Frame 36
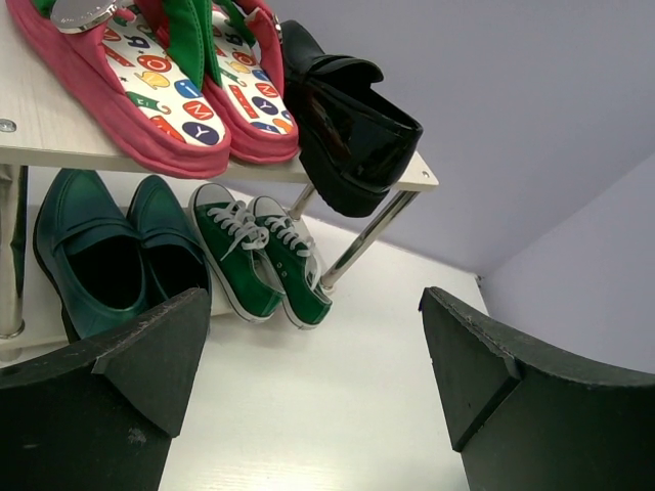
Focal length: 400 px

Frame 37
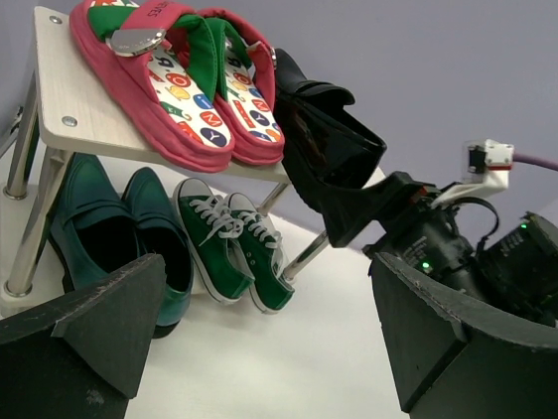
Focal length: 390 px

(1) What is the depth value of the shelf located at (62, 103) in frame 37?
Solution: about 34.0 centimetres
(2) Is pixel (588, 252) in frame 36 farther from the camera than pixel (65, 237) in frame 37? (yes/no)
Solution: yes
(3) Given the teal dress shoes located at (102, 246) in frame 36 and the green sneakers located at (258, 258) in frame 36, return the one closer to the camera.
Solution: the teal dress shoes
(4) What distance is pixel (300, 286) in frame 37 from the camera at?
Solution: about 87.2 centimetres
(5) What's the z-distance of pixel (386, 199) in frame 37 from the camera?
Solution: about 35.2 centimetres
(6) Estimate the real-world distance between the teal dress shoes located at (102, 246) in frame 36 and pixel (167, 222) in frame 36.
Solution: about 10.6 centimetres
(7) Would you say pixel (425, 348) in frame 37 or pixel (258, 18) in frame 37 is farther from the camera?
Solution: pixel (258, 18) in frame 37
